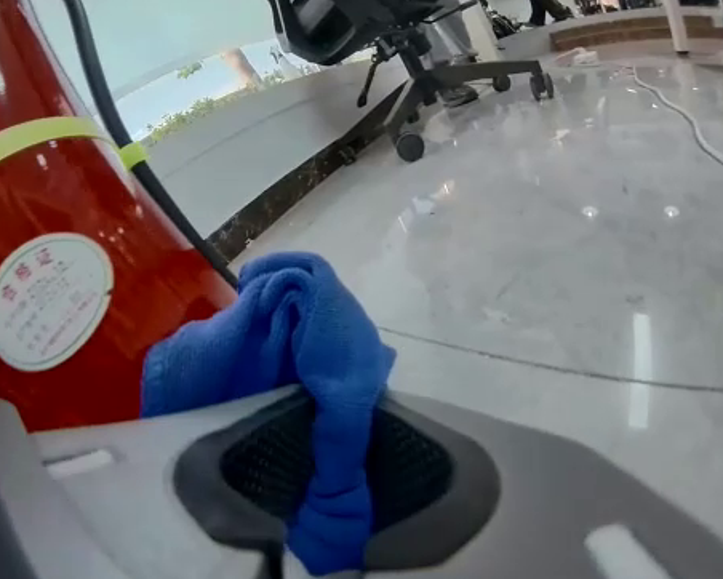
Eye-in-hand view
Using depth, how far is the point at [298, 90] from the blue cloth @ [283, 331]? -> 956 mm
What is the depth value of the blue cloth @ [283, 331]? -> 100 mm
Depth check: is the point at [303, 240] in front of the point at [554, 283] from the camera's point of view? True or false? -> false
distance from camera to the point at [311, 154]? -> 764 mm
Can you tell how much farther the camera is from the point at [272, 75] than from the point at [506, 317]? -> 792 mm
Using depth, how far is the point at [272, 75] from the point at [359, 175]? -> 979 mm
Say how far the point at [506, 317] is from the point at [554, 283]. -> 42 mm
